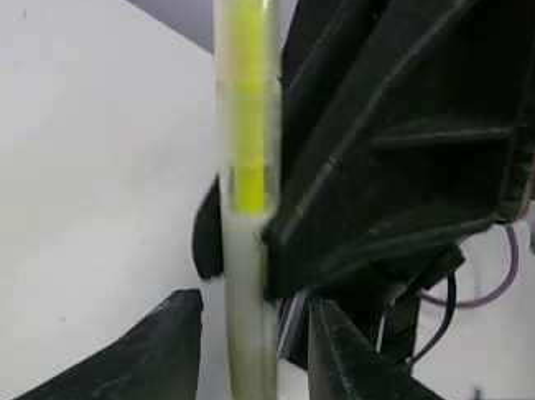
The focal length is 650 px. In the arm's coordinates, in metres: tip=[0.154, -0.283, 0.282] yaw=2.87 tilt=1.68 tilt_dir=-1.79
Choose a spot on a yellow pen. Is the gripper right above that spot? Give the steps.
Yellow pen: at (252, 68)
Going straight down, the gripper lands at: (250, 310)
Offset right in the image: about -0.025 m
Offset up in the image: about 0.010 m
Image right, in the arm's axes = (cos(yaw), sin(yaw)) = (cos(2.87), sin(2.87)) = (-0.963, 0.268)
Image up, in the arm's axes = (-sin(yaw), cos(yaw)) = (-0.268, -0.963)
Move = offset right * image right + offset up * image up = -0.025 * (-0.963, 0.268) + 0.010 * (-0.268, -0.963) = (0.021, -0.016) m
Goal = tip + move = (0.154, -0.283) + (0.021, -0.016) = (0.175, -0.299) m
Distance to move = sqrt(0.021^2 + (-0.016)^2) = 0.026 m
Lined up (within 0.02 m)? 0.026 >= 0.02, so no
